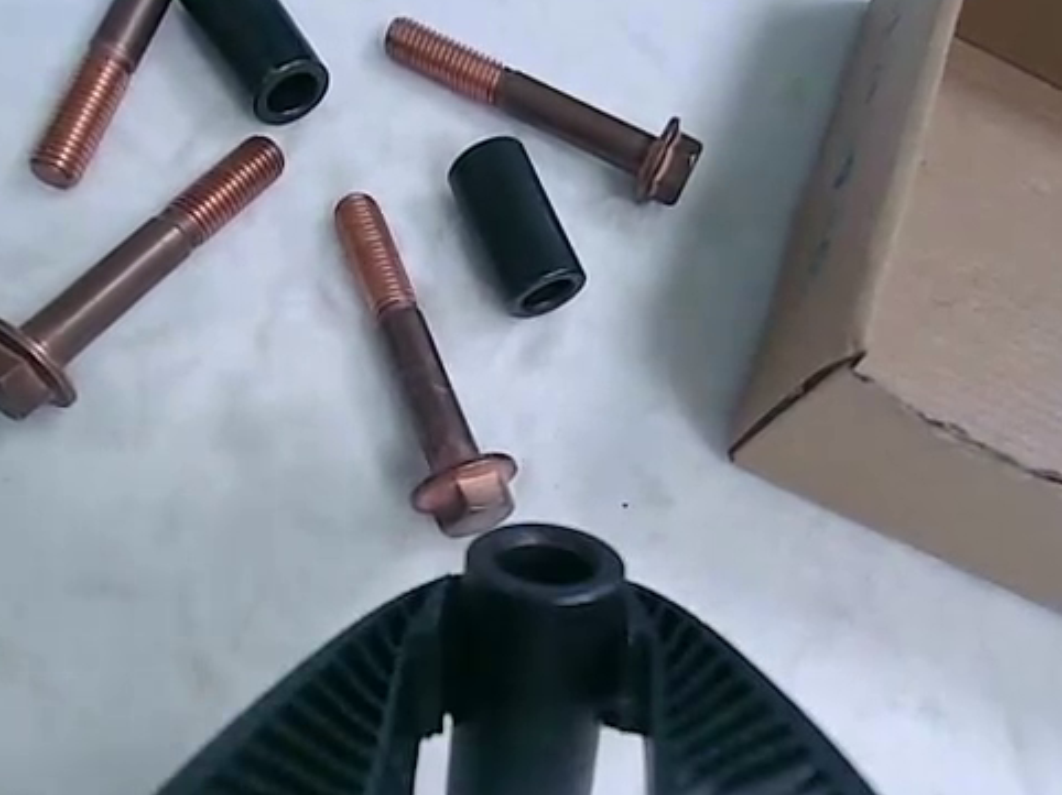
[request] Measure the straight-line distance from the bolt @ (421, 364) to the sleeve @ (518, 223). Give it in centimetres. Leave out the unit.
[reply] 3.6
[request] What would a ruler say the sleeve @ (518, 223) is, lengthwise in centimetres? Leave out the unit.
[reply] 3.7
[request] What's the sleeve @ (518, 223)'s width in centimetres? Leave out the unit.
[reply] 1.6
